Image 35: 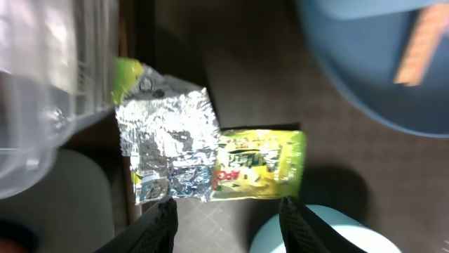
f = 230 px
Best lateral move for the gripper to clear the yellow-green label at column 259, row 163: left.
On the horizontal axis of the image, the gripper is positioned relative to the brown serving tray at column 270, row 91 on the left.
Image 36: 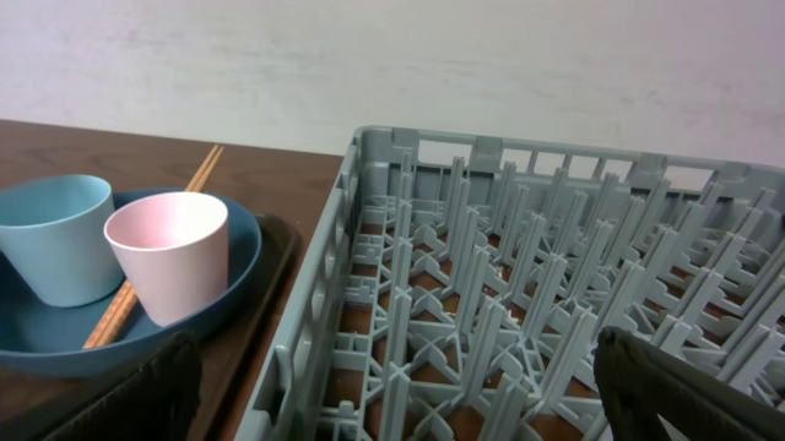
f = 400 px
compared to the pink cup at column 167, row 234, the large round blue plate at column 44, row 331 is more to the left in this shot.
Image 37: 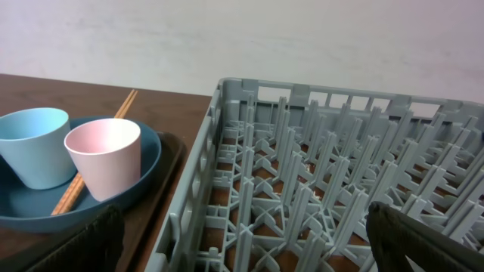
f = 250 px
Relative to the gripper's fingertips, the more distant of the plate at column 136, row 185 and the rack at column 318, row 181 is the rack.
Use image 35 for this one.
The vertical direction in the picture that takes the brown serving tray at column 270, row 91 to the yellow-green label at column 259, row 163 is down.
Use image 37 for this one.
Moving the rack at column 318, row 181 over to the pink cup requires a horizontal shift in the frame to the left.
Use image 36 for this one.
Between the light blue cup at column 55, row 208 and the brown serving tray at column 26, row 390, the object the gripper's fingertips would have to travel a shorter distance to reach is the brown serving tray.
